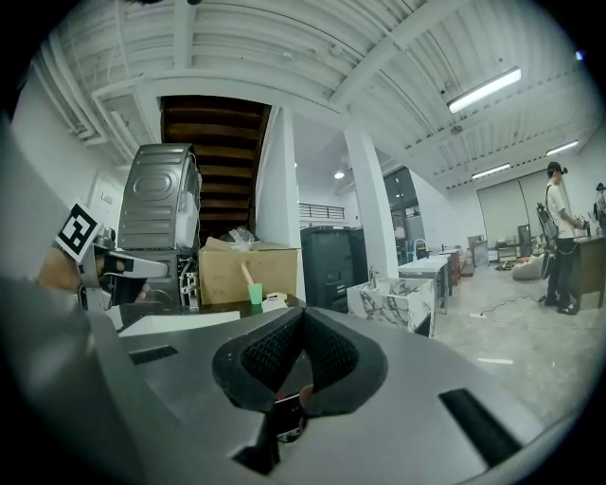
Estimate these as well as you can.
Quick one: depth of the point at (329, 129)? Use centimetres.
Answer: 313.8 cm
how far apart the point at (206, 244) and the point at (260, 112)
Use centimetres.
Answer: 165.3 cm
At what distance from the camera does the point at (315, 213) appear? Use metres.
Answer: 5.789 m
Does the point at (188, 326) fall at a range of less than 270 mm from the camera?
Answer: nope
